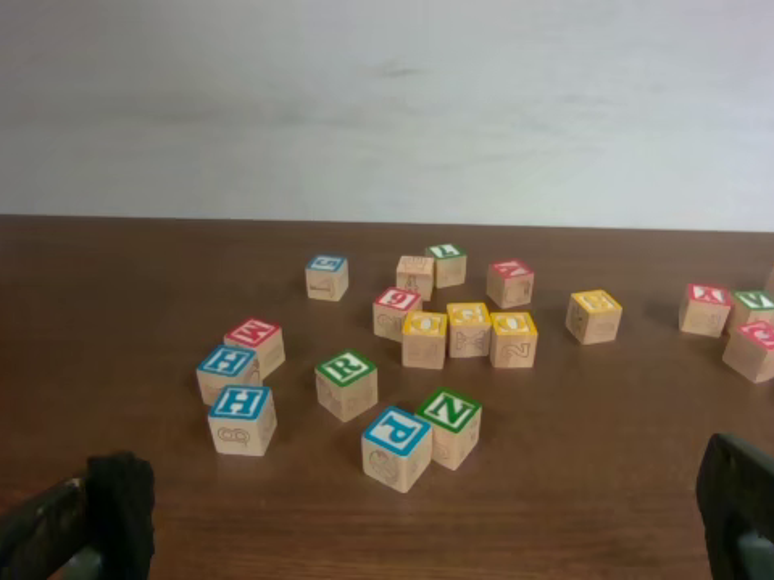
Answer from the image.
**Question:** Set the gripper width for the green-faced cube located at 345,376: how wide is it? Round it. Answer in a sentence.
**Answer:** The width across the green-faced cube located at 345,376 works out to 4 cm.

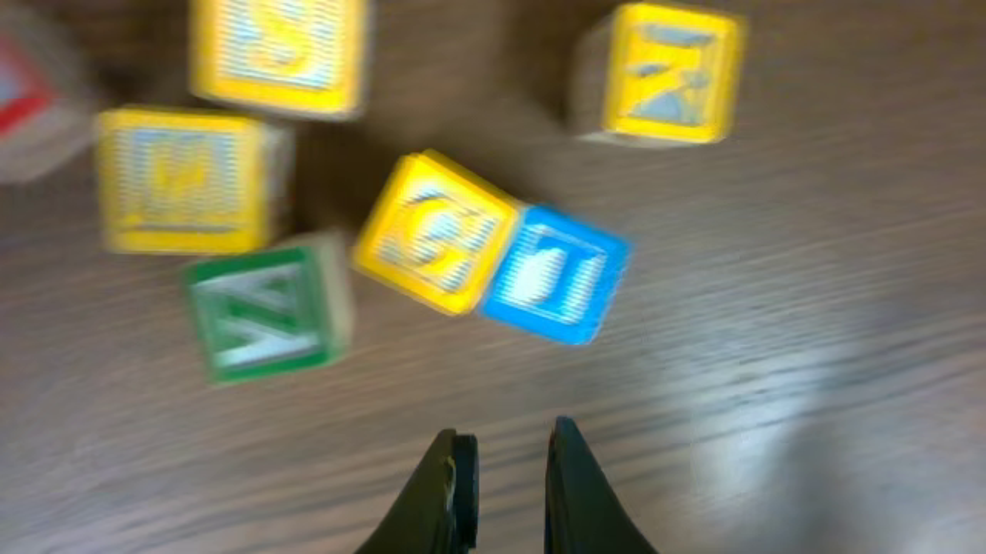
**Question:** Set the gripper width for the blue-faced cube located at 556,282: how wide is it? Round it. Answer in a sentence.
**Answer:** The width across the blue-faced cube located at 556,282 works out to 3 cm.

